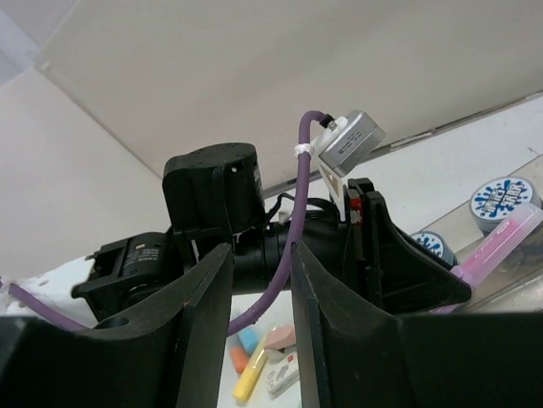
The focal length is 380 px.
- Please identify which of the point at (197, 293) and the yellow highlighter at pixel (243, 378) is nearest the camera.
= point at (197, 293)
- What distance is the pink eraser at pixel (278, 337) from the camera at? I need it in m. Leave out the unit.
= 0.508
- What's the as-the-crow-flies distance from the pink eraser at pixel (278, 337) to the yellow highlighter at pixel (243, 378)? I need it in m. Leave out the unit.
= 0.081
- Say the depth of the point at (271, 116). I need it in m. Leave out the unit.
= 0.809
